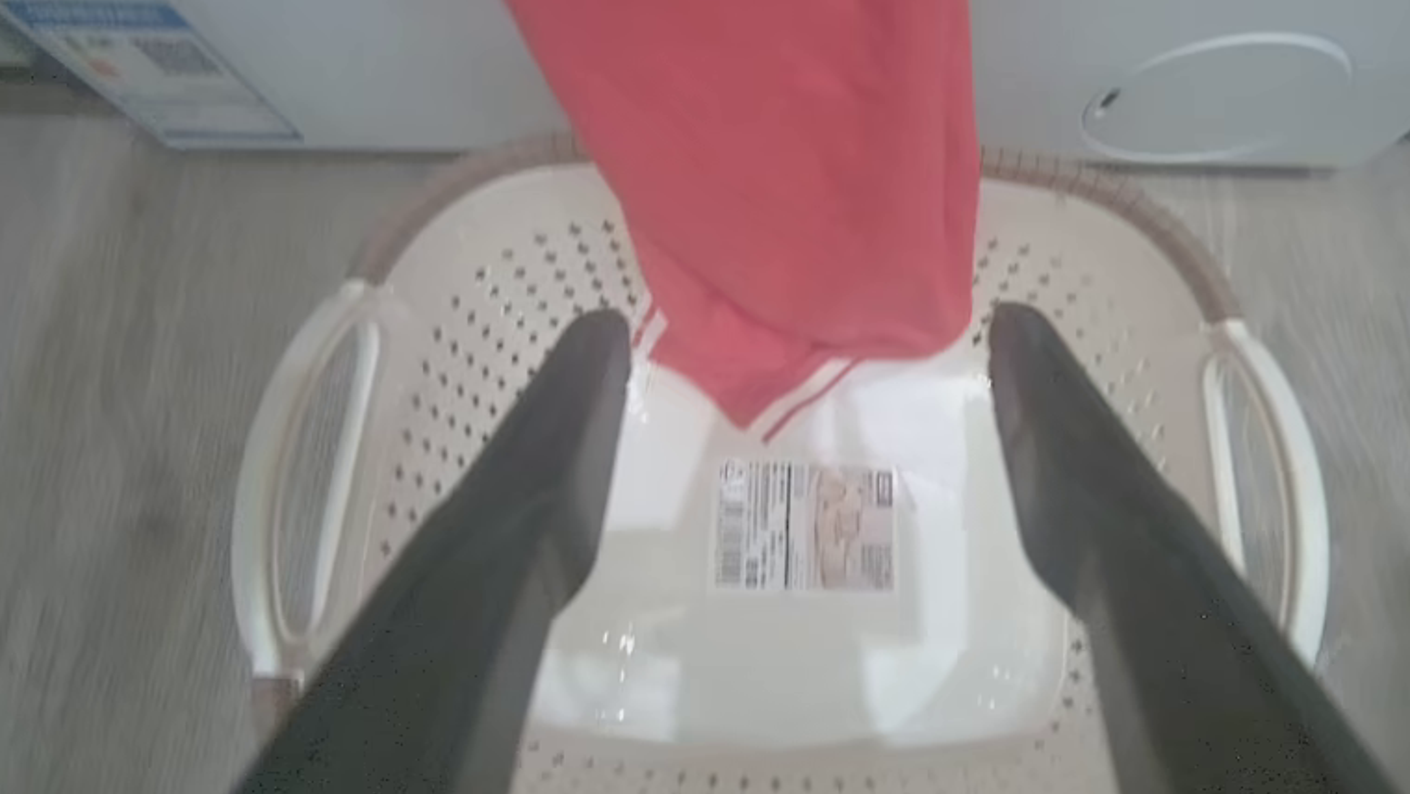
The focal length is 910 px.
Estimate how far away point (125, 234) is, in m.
0.479
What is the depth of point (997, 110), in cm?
43.1
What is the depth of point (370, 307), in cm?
31.2
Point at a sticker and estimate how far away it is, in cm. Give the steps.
Pixel: (802, 514)
Opposite edges: (713, 526), (893, 526)
Size in pixels = 893 - 713 = 180 px
Physical size ≈ 8.6 cm
Depth = focal length · physical size / size in pixels = 910 · 8.6 / 180 = 43.5 cm
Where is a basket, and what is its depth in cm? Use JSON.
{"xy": [817, 752], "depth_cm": 39.2}
